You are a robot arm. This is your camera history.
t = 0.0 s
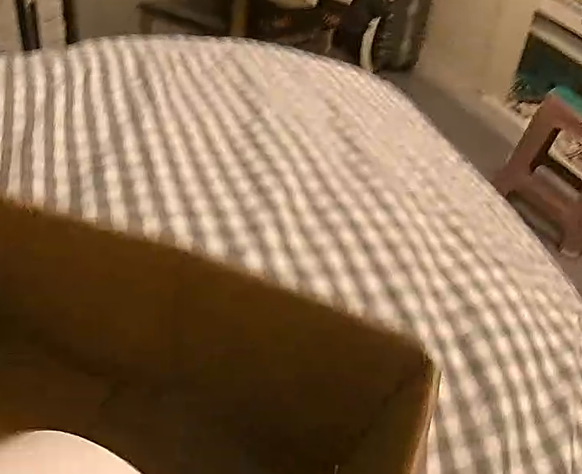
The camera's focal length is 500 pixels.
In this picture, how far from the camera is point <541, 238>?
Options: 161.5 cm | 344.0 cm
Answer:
161.5 cm
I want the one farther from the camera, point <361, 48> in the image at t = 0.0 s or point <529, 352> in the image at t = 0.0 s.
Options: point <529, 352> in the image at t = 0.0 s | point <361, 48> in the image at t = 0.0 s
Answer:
point <361, 48> in the image at t = 0.0 s
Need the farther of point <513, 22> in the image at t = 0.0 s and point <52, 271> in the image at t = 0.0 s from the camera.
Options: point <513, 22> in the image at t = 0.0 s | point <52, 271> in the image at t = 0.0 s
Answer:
point <513, 22> in the image at t = 0.0 s
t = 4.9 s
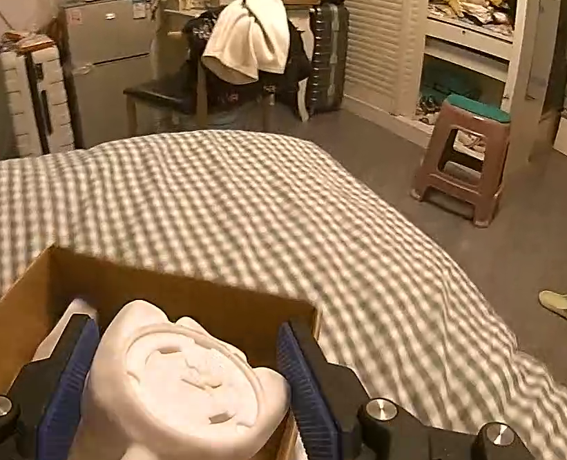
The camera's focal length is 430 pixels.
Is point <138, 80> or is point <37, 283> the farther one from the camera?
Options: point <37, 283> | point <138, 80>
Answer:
point <138, 80>
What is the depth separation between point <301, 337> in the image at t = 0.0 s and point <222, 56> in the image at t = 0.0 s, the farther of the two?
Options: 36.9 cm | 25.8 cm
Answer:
36.9 cm
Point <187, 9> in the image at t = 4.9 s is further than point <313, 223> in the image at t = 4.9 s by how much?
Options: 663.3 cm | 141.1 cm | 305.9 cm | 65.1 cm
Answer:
141.1 cm
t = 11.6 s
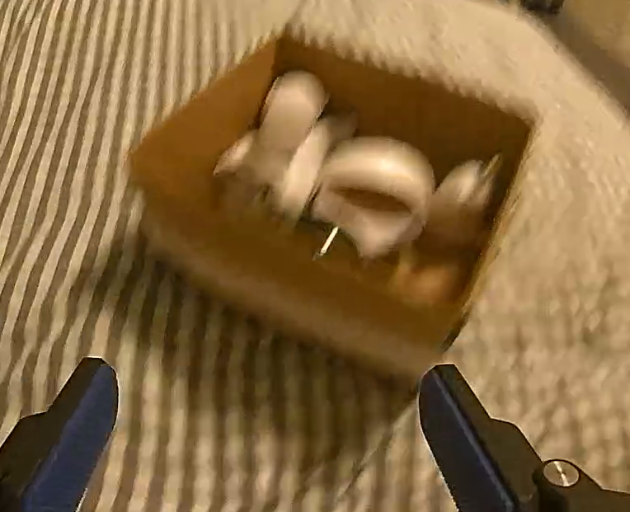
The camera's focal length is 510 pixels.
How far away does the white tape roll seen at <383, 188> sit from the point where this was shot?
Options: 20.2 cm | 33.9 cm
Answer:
33.9 cm
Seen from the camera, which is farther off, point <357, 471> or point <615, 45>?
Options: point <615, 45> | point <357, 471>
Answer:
point <615, 45>
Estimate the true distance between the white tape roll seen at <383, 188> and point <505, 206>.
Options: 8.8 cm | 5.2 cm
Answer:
8.8 cm
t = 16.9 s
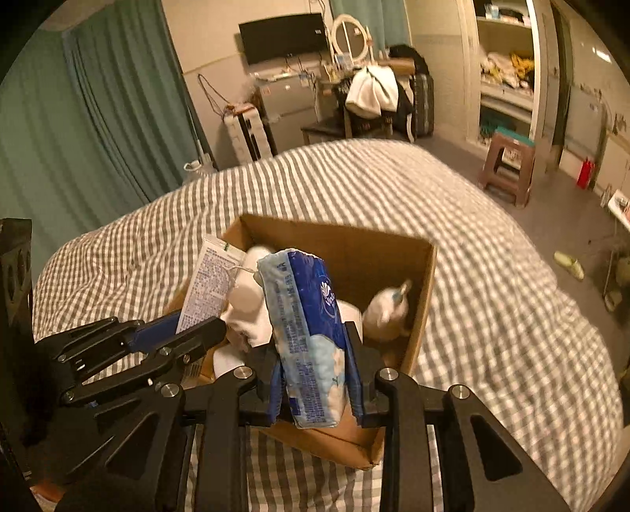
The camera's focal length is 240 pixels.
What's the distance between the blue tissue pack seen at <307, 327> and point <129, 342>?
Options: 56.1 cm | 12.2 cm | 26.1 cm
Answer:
12.2 cm
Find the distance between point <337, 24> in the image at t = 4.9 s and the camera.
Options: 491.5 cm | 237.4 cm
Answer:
237.4 cm
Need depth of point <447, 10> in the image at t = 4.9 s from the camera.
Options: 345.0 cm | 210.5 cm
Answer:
210.5 cm
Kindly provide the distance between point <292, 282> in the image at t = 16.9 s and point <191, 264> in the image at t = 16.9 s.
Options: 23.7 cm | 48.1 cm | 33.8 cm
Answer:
33.8 cm
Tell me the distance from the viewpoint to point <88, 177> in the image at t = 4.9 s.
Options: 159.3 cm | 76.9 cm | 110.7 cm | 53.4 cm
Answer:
53.4 cm
